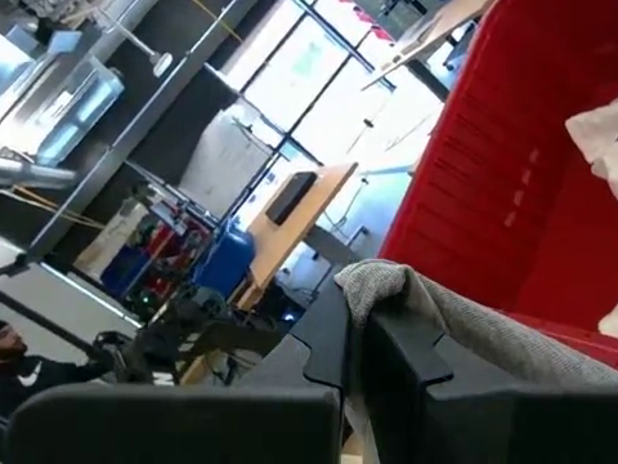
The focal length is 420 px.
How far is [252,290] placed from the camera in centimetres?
225.9

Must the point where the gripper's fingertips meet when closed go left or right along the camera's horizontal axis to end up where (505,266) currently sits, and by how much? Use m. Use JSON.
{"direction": "right", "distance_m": 0.241}

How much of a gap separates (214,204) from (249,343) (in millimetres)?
4245

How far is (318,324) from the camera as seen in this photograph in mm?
79

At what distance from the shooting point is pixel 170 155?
456.2 centimetres

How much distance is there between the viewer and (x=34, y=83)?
3.41 metres

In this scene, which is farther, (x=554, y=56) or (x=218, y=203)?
(x=218, y=203)

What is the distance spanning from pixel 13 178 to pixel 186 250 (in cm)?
150.2

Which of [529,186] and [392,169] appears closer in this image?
[529,186]

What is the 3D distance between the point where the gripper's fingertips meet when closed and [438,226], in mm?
431

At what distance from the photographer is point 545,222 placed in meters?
0.55

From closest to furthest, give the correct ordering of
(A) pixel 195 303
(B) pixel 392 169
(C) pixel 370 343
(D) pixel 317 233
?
(C) pixel 370 343 < (A) pixel 195 303 < (D) pixel 317 233 < (B) pixel 392 169

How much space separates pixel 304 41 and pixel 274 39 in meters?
0.34

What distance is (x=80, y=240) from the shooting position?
14.501ft

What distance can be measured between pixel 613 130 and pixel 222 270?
89.64 inches

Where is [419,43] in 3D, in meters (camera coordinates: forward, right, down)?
(3.345, 0.892, -1.525)

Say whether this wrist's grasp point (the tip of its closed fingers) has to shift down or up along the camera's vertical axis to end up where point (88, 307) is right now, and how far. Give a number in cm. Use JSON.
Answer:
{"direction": "down", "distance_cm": 68.7}

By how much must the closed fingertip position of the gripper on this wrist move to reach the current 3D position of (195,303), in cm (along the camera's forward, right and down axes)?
(34.9, -13.7, 5.9)

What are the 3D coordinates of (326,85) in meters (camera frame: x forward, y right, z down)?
(4.846, 0.205, -1.694)

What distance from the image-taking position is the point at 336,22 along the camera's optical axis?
479.5cm

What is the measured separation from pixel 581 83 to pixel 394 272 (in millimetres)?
631

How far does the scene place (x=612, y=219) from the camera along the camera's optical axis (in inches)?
18.83

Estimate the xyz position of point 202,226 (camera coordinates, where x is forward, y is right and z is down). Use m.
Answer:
(4.260, -1.068, -0.058)

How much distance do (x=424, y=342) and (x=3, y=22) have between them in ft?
11.79

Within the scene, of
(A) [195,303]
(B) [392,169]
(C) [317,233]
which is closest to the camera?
(A) [195,303]

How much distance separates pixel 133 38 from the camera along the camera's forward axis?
166.44 inches
